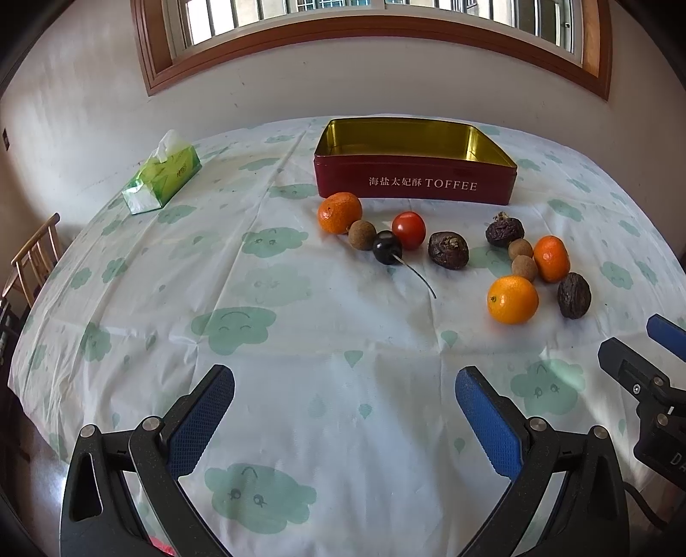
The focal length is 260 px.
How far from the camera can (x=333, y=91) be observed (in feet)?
1.88

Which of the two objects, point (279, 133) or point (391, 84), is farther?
point (391, 84)

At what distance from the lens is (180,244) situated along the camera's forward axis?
26.0 centimetres

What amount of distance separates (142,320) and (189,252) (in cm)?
9.1

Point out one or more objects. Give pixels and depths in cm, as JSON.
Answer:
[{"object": "tissue pack", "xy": [162, 174], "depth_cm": 31.8}]

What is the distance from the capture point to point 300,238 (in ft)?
0.79

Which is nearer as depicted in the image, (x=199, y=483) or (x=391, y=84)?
(x=199, y=483)

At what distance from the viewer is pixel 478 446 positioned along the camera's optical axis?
4.65 inches

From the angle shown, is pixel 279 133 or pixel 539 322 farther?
pixel 279 133

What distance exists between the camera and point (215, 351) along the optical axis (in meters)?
0.17

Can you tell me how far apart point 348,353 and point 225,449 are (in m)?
0.10

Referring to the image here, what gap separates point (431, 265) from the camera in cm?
20.9

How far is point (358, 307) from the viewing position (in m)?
0.19

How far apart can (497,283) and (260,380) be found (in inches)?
6.75

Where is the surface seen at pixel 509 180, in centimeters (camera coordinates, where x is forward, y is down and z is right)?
(23.8, -12.5, 18.7)

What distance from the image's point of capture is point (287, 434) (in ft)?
0.44

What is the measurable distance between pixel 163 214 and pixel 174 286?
7.05 inches

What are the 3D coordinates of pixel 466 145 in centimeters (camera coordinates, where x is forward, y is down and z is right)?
(36.0, -24.1, 20.3)
